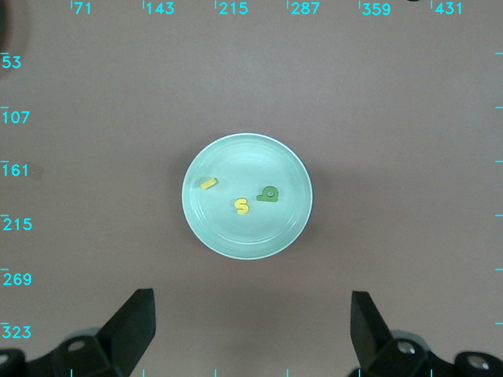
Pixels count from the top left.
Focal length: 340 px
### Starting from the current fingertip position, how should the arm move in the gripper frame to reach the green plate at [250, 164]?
About 29 millimetres to the left, 39 millimetres up and 366 millimetres forward.

